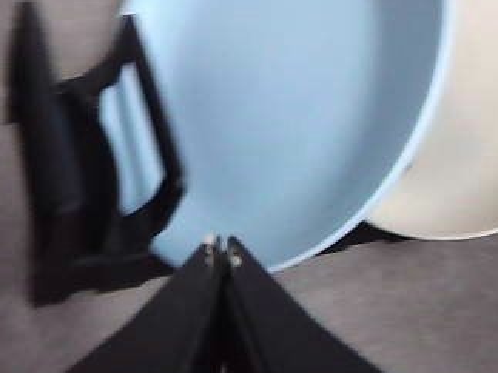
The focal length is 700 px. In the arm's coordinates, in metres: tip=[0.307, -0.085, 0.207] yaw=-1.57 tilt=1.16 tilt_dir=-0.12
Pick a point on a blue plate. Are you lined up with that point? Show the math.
Blue plate: at (295, 43)
Spot straight below the gripper: below the image
Gap right in the image ~ 0.059 m
Gap up in the image ~ 0.185 m
Image right, in the arm's axes = (cos(yaw), sin(yaw)) = (cos(-1.57), sin(-1.57)) = (0.001, -1.000)
Image up, in the arm's axes = (-sin(yaw), cos(yaw)) = (1.000, 0.001)
Move = gap right * image right + gap up * image up = 0.059 * (0.001, -1.000) + 0.185 * (1.000, 0.001) = (0.185, -0.059) m
Target = tip + move = (0.307, -0.085) + (0.185, -0.059) = (0.492, -0.144) m
Distance to move = sqrt(0.185**2 + (-0.059)**2) = 0.194 m
Lined up (within 0.02 m)? 0.194 >= 0.02, so no
